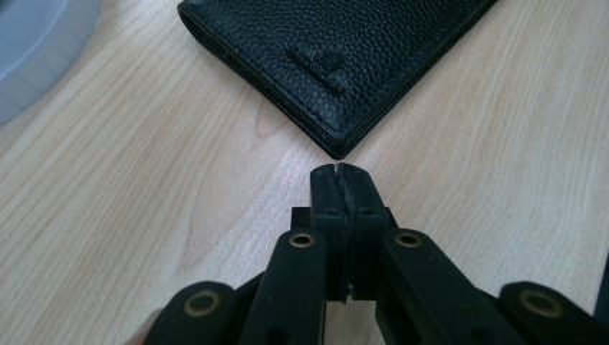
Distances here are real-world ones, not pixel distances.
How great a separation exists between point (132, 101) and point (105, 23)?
4.7 cm

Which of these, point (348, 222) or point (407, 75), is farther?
point (407, 75)

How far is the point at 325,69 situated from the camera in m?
0.12

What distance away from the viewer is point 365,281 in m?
0.08

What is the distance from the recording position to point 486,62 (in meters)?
0.14

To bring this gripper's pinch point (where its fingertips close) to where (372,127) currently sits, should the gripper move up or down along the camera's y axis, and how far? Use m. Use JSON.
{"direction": "up", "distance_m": 0.025}

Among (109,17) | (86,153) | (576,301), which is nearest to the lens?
(576,301)

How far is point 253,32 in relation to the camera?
12.2 centimetres

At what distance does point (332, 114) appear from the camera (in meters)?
0.11

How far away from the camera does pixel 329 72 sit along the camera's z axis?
11.6cm

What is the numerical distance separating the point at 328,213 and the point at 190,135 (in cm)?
7.6

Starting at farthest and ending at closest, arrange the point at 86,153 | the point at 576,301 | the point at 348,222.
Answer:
the point at 86,153, the point at 576,301, the point at 348,222

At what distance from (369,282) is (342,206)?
0.067 feet

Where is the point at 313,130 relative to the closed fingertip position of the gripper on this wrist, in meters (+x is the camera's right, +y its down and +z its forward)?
(-0.006, -0.023, 0.004)

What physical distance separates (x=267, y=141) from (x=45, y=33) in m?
0.10

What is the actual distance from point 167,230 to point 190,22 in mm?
85

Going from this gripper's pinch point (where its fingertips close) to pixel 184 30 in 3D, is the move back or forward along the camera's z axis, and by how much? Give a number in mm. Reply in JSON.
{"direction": "forward", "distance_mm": 31}

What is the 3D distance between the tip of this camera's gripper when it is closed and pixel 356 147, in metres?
0.02

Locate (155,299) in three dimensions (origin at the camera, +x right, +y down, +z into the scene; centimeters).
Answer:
(-5.2, 4.4, 10.8)

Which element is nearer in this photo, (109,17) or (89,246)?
(89,246)

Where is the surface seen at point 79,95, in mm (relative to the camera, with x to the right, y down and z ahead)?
(-98, -34, 135)

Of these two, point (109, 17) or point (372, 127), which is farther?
point (109, 17)

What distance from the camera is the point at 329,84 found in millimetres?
114

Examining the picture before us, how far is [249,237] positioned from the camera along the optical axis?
4.47 inches

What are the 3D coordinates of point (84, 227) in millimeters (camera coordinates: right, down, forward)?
(-83, 21, 116)

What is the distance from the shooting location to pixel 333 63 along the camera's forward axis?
0.12 metres

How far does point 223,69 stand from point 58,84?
73mm
